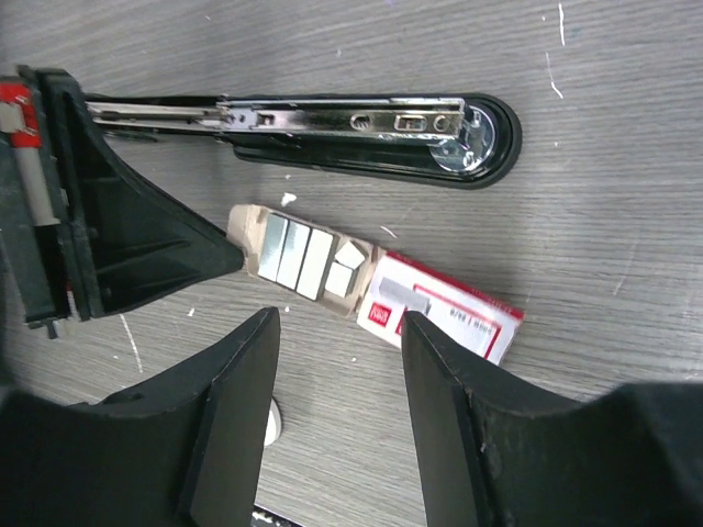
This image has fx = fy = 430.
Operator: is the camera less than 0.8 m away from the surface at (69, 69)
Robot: Yep.
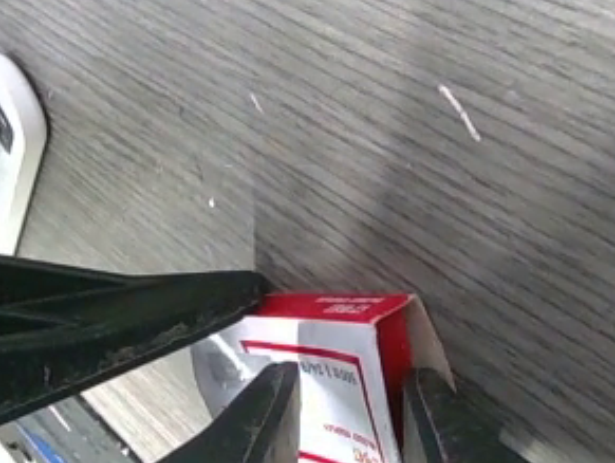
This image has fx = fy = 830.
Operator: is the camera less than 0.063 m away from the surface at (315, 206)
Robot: Nope.
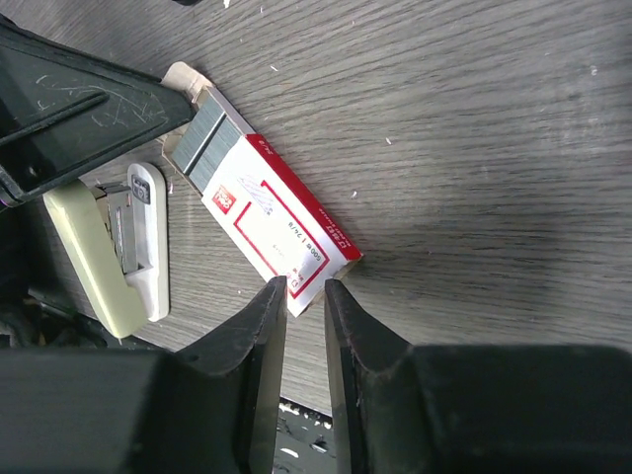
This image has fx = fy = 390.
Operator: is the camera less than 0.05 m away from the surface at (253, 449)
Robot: Nope.
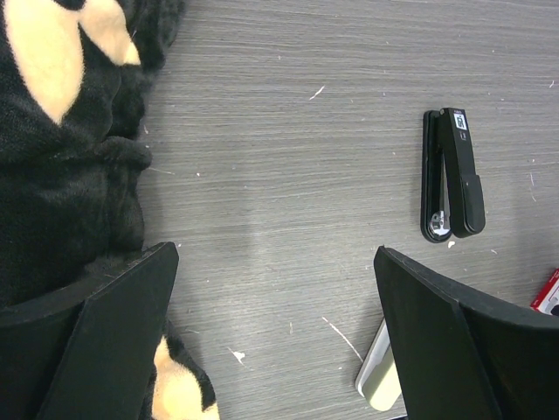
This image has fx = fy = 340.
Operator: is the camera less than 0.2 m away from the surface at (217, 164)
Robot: Nope.
